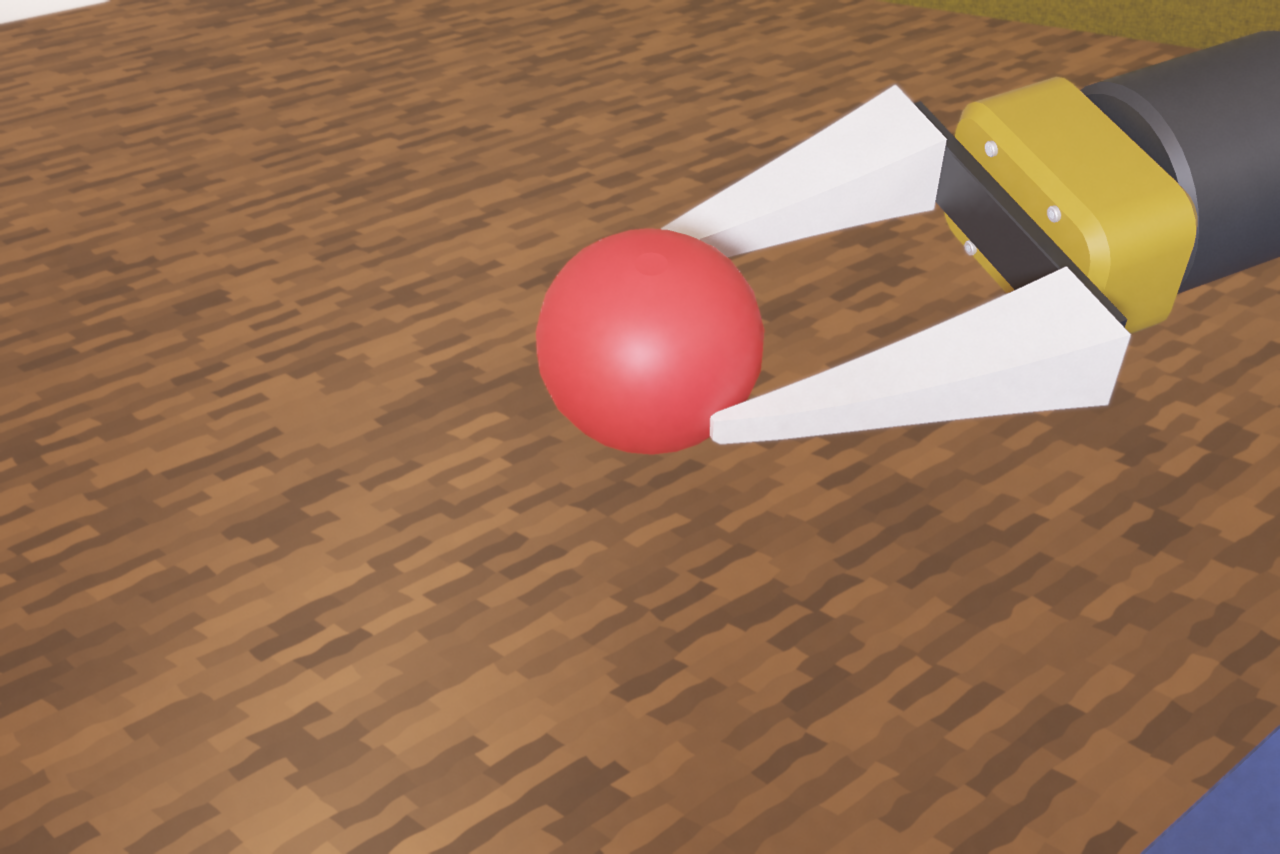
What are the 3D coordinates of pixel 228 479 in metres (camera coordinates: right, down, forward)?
(-0.504, 0.064, 2.014)

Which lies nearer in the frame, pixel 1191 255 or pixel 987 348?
pixel 987 348

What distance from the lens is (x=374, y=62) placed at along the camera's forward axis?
3605 millimetres

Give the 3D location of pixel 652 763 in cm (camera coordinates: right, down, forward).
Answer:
(1.2, 31.3, 153.0)

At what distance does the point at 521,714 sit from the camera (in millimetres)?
1598

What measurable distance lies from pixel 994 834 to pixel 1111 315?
104.9cm

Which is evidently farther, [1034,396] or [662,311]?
[1034,396]

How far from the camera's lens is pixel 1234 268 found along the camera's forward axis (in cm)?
52.9

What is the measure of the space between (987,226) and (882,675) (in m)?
1.16

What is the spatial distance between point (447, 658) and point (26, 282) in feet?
4.14

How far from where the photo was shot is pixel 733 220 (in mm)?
515

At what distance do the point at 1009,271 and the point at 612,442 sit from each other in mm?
144

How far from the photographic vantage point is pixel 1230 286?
2441 mm

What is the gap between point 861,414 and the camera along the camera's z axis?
1.539 feet

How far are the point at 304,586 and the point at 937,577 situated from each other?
691mm

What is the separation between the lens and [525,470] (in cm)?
201.5

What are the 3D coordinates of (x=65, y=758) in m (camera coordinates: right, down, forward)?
(-0.544, 0.314, 1.558)

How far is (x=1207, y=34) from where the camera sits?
3513mm

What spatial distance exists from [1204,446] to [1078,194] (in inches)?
64.37

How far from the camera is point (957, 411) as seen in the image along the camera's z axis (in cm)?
47.8

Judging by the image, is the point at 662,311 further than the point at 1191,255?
No
